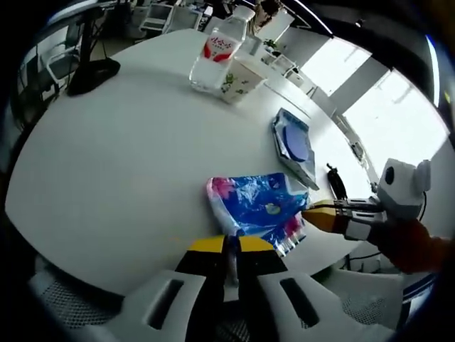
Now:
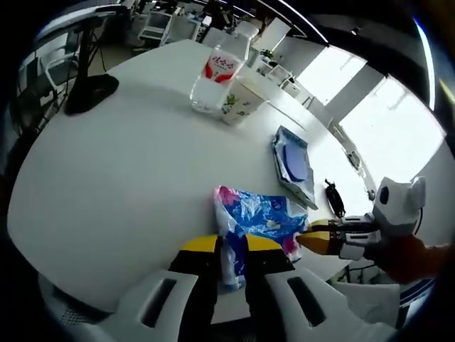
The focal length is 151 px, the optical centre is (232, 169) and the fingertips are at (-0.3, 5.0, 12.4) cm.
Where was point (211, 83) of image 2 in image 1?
[209, 62]
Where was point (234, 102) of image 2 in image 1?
[232, 81]
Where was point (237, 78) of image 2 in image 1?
[236, 59]
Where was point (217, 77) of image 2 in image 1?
[215, 56]
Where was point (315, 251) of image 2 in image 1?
[320, 228]
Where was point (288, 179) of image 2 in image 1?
[288, 156]
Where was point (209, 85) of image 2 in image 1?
[207, 65]
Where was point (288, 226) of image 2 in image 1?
[288, 208]
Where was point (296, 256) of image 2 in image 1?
[301, 235]
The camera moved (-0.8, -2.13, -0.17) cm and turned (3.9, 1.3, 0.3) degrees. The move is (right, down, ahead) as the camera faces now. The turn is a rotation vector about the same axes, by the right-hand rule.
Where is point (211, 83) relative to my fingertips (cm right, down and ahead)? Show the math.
Same point in image 1: (209, 62)
Lens distortion: too large to triangulate
Depth by eye ≈ 20.6 cm
Right of the camera ≈ -3.2 cm
Down from the camera ≈ -13.6 cm
From the fingertips = (right, down, depth) − fingertips = (-3.2, -13.6, 20.6) − (-0.3, 5.0, 12.4) = (-2.9, -18.6, 8.2) cm
Between the fingers? no
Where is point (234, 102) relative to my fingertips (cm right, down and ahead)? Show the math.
Same point in image 1: (232, 81)
Lens distortion: too large to triangulate
Depth by eye ≈ 23.7 cm
Right of the camera ≈ 0.4 cm
Down from the camera ≈ -11.3 cm
From the fingertips = (right, down, depth) − fingertips = (0.4, -11.3, 23.7) − (-0.3, 5.0, 12.4) = (0.7, -16.3, 11.3) cm
Between the fingers? no
